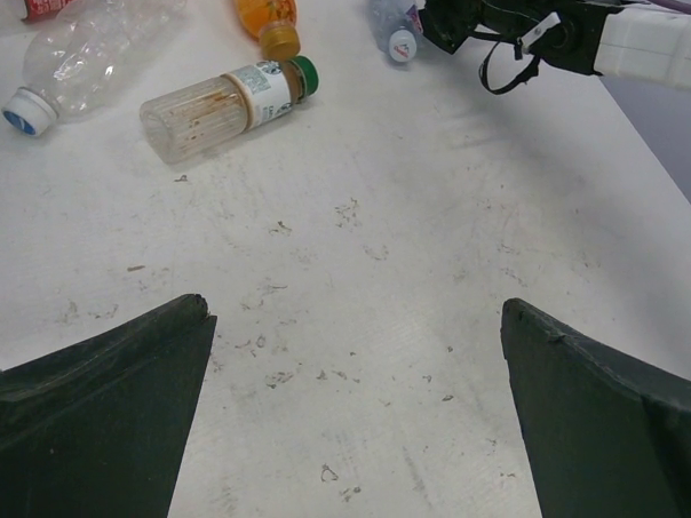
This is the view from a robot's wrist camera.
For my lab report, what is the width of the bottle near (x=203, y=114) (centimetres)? 5.1 centimetres.
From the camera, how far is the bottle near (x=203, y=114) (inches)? 16.2 inches.
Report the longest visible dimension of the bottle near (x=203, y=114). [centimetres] 17.0 centimetres.
